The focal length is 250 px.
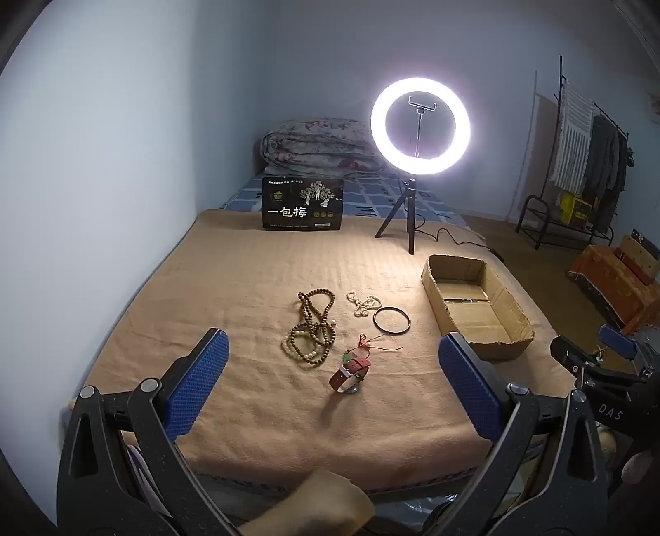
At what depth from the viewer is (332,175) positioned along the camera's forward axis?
4.455 feet

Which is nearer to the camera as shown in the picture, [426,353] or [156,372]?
[156,372]

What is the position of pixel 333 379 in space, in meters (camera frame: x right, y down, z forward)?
(0.004, 0.156, 0.309)

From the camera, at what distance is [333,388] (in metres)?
0.309

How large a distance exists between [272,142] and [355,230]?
0.804 meters

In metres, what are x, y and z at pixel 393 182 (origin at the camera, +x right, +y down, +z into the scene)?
(0.364, -0.456, 1.397)

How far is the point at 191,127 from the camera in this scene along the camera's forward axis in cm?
60.5

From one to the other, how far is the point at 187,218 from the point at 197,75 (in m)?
0.464

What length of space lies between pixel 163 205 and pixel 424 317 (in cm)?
67.1

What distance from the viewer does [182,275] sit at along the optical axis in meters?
0.510

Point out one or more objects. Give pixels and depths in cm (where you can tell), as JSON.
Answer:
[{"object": "lit ring light", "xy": [419, 125]}, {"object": "tan blanket", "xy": [255, 412], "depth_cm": 28.6}, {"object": "red strap watch", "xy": [350, 373], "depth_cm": 30.1}, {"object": "thin dark bangle", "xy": [392, 320]}, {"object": "red cord charm", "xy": [367, 344]}, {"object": "black printed package", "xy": [302, 203], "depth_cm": 71.1}]

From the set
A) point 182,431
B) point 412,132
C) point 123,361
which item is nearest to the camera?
point 182,431

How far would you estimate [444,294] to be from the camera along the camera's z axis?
51.6 cm

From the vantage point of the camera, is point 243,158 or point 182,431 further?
point 243,158

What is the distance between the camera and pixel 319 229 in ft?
2.441

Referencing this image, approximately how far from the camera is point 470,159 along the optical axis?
5.723ft

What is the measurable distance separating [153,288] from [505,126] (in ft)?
8.089

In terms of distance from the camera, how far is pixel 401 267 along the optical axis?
2.005 ft
